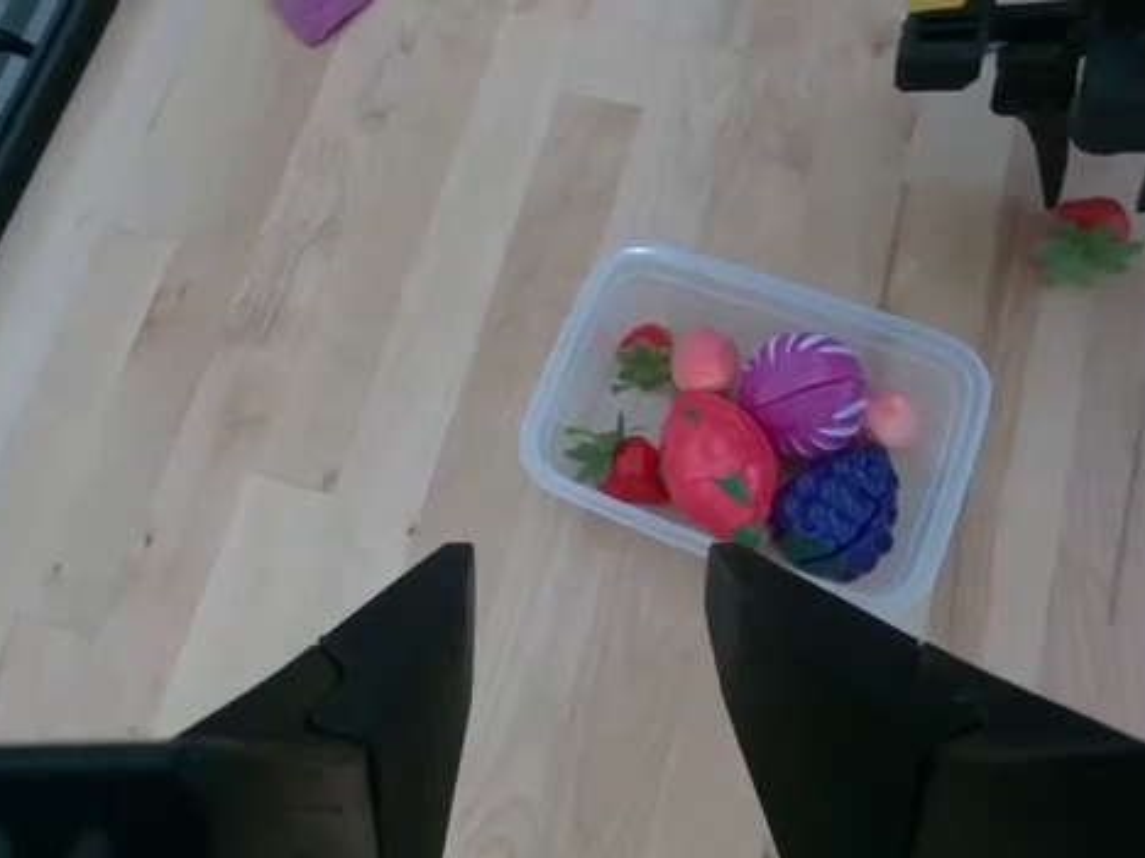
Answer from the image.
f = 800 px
> Using depth, how far is the striped purple-pink ball at pixel (x=803, y=380) from the larger red fruit at pixel (x=718, y=455) in cm? Leave out the unit.
4.9
> I need the width of the larger red fruit at pixel (x=718, y=455). Give it in cm. Leave out the unit.
4.9
> Verify: width of the striped purple-pink ball > 10 cm?
Nope.
> Which one is more distant from the lens: the small red strawberry at pixel (x=647, y=343) or the larger red fruit at pixel (x=718, y=455)?
small red strawberry
> Report the depth value at the striped purple-pink ball. Give it in cm. Leave out the unit.
32.9
